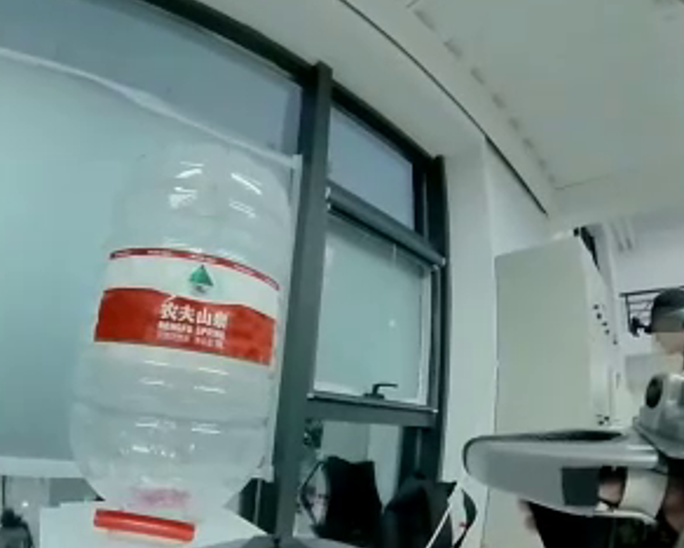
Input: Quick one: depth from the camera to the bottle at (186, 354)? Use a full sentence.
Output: The distance between the lens and the bottle at (186, 354) is 294 mm.
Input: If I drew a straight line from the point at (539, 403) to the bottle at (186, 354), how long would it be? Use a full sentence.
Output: The bottle at (186, 354) lies at a distance from the point at (539, 403) of about 1500 mm.
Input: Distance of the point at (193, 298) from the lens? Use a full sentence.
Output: The point at (193, 298) sits 312 mm from the camera.
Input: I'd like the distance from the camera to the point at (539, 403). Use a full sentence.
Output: The camera depth at the point at (539, 403) is 1349 mm.
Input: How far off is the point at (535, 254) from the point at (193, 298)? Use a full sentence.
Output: A string stretched from the point at (193, 298) to the point at (535, 254) would measure 1672 mm.
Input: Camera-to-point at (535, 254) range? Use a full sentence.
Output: In camera coordinates, the point at (535, 254) has a depth of 1626 mm.
